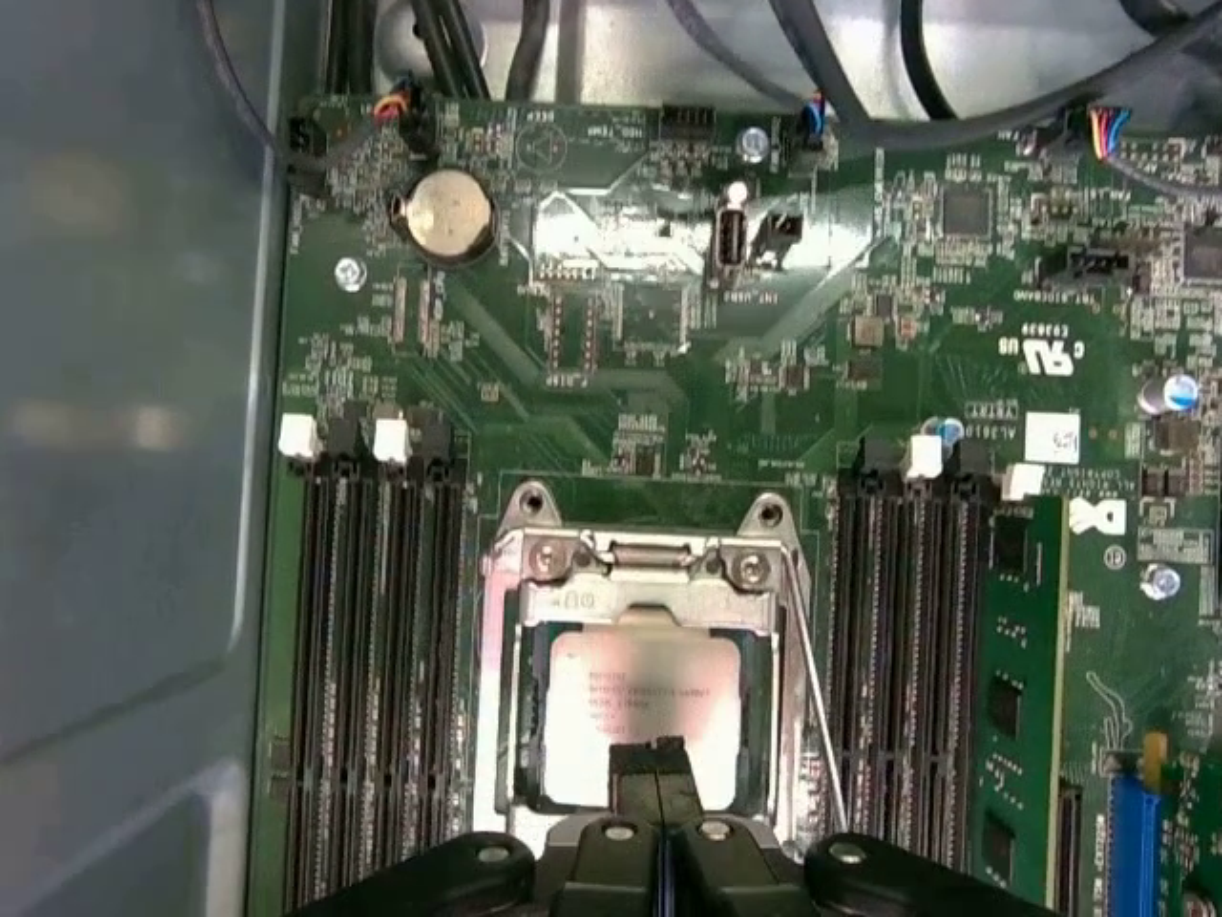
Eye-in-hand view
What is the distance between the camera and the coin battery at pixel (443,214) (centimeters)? around 17.5 centimeters
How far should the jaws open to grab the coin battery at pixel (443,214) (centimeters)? around 2.2 centimeters
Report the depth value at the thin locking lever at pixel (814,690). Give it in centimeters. around 17.4 centimeters
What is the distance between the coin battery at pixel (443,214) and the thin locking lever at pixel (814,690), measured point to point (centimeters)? around 13.9 centimeters
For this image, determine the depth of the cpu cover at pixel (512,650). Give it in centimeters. around 17.4 centimeters
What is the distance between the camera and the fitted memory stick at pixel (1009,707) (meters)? around 0.158 meters
